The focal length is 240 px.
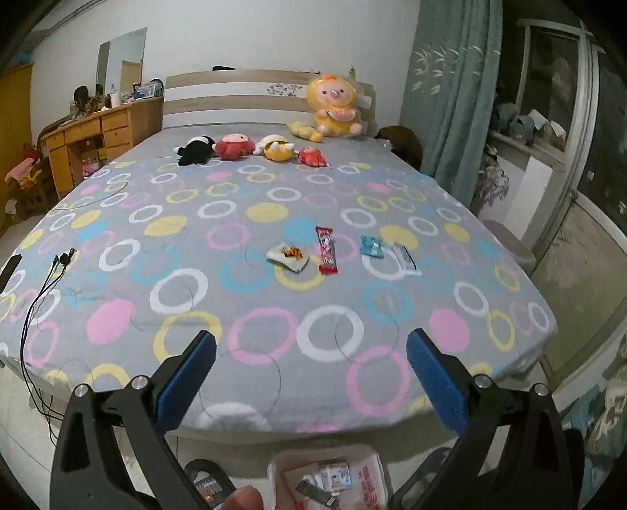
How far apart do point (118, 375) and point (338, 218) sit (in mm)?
605

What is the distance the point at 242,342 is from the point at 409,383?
0.825 ft

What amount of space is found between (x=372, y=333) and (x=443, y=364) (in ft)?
0.98

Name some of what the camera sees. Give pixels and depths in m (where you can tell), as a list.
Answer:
- white bag (368, 477)
- bed (274, 314): 0.369 m
- blue wrapper (370, 246): 0.525 m
- red wrapper (326, 250): 0.484 m
- slipper (210, 483)
- white wrapper (289, 261): 0.456 m

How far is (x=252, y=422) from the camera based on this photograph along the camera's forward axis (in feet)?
0.81

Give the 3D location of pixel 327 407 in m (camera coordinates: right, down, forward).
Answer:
(0.021, 0.185, 0.271)

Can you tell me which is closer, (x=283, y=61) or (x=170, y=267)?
(x=170, y=267)

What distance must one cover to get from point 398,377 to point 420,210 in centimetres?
64.6

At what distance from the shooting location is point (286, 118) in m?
1.70

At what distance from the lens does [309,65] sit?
1496 millimetres

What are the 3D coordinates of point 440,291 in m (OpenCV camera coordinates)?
(0.281, 0.059, 0.465)

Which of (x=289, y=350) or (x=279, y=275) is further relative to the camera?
(x=279, y=275)

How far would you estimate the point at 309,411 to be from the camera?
265 mm

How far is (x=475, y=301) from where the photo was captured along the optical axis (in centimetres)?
45.0

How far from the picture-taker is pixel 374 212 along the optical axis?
0.70 metres

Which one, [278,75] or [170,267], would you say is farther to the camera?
[278,75]

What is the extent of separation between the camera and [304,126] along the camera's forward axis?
1420 millimetres

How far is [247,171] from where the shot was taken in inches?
33.50
